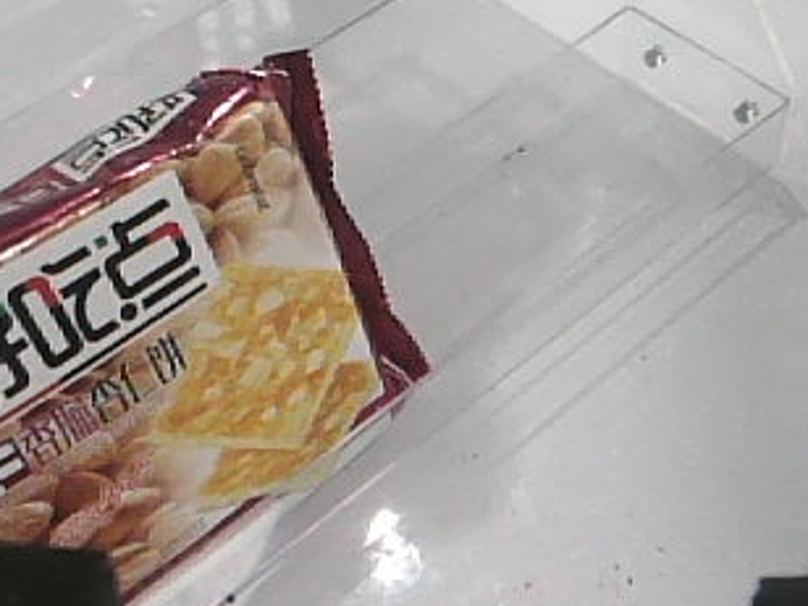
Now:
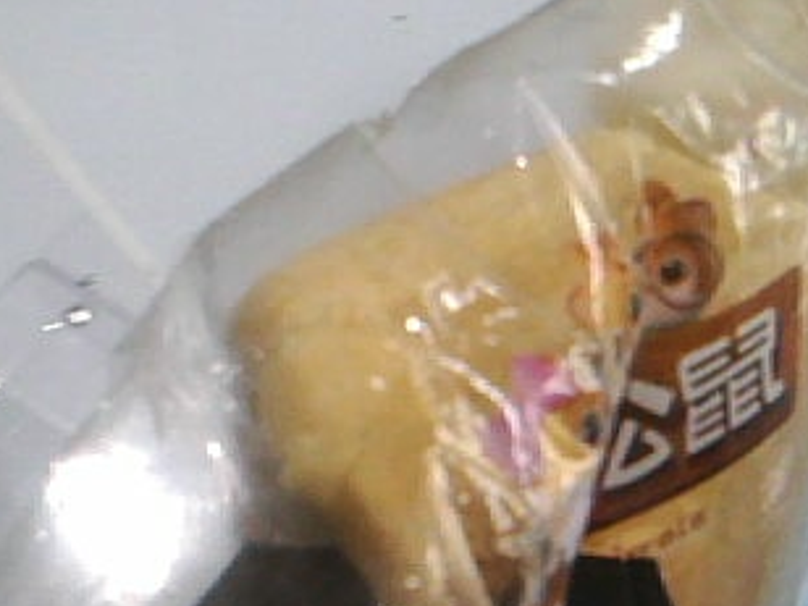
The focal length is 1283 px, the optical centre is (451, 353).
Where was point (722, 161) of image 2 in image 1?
out of view
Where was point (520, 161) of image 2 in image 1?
out of view
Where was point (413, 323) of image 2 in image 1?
out of view
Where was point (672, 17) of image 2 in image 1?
out of view
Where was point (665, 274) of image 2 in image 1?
out of view
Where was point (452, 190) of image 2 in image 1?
out of view
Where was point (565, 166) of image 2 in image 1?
out of view
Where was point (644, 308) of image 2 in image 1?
out of view
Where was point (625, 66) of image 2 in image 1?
out of view
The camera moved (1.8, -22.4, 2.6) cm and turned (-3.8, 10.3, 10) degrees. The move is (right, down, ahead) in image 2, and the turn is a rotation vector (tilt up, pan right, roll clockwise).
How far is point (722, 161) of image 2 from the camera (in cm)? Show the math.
Match in image 1: out of view, so can't triangulate
Depth ≈ 11.8 cm
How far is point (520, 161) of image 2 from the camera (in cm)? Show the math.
Match in image 1: out of view, so can't triangulate
Depth ≈ 11.4 cm
